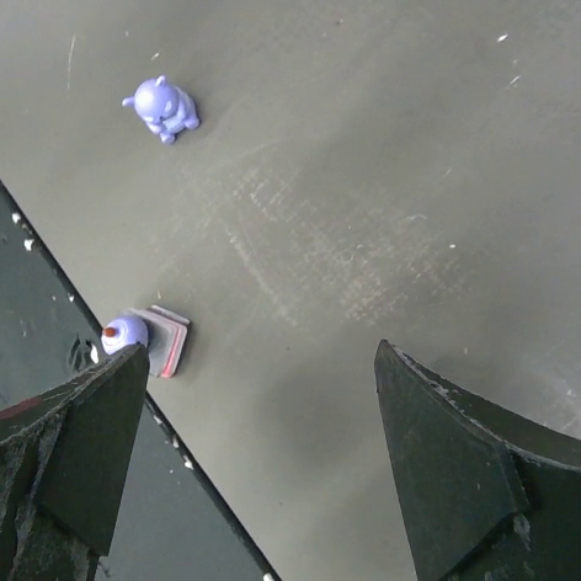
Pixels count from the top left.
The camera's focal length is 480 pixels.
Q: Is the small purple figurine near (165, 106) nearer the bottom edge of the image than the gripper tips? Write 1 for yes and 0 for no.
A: 0
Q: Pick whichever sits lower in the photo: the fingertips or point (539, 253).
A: the fingertips
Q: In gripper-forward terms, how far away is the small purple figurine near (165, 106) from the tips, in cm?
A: 9.6 centimetres
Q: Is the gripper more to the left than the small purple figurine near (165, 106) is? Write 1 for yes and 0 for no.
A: 0
